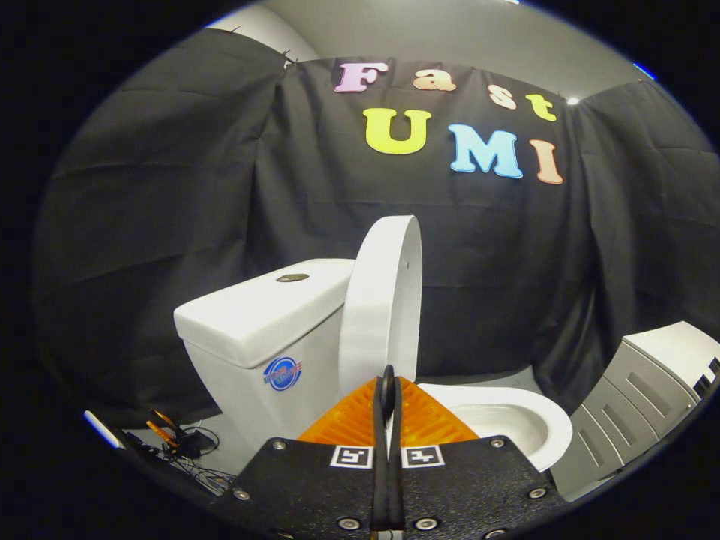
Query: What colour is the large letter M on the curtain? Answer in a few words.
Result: Light blue
Query: What is the distance between the camera and point (580,234)?
Result: Roughly 84.0 centimetres.
Query: Of point (489,301) and the glossy white ceramic toilet near (266,329), which sits deeper in the scene?
Result: Point (489,301).
Query: depth from camera for point (454,337)
Result: Roughly 102.8 centimetres.
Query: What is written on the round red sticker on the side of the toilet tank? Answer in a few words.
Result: The sticker is mainly blue, not red.
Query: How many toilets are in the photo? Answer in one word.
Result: One
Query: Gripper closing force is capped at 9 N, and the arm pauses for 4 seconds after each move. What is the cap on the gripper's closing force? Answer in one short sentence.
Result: The closing force is capped at 9 N.
